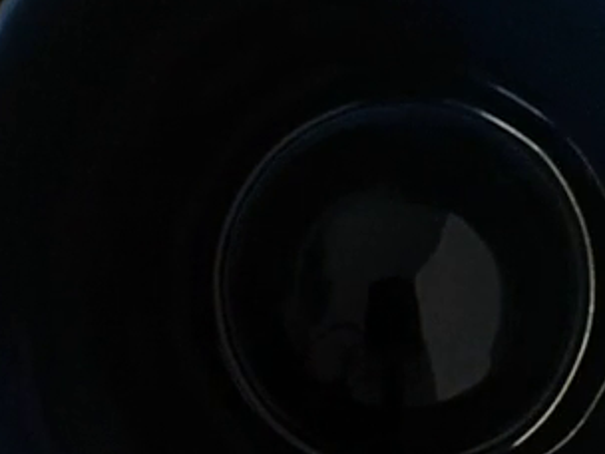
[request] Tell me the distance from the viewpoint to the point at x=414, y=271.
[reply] 4.9 in
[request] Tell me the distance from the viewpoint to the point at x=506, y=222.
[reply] 4.7 in
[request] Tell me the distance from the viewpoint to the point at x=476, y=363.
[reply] 4.8 in
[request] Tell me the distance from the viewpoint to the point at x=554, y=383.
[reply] 4.5 in
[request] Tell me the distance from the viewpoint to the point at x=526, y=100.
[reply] 4.2 in
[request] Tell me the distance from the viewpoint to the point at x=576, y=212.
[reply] 4.4 in
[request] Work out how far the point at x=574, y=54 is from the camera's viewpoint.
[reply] 3.4 in
